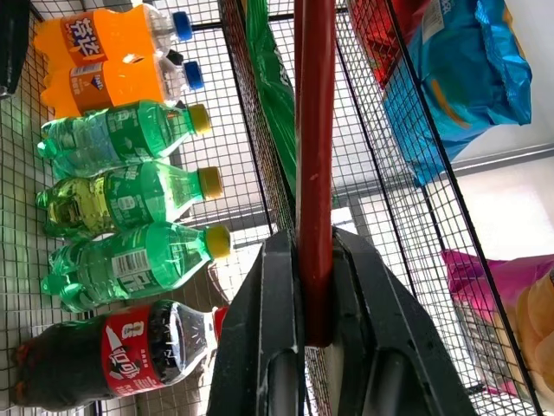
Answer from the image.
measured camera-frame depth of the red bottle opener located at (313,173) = 0.07 m
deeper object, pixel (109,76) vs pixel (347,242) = Pixel (109,76)
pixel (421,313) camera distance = 0.07 m
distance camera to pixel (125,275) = 0.28 m
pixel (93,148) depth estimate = 0.32 m
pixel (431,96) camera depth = 0.28 m
